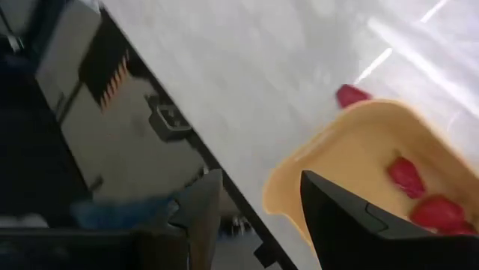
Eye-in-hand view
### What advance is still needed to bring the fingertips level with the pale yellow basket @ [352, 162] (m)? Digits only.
0.14

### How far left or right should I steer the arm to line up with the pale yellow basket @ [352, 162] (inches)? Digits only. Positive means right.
4

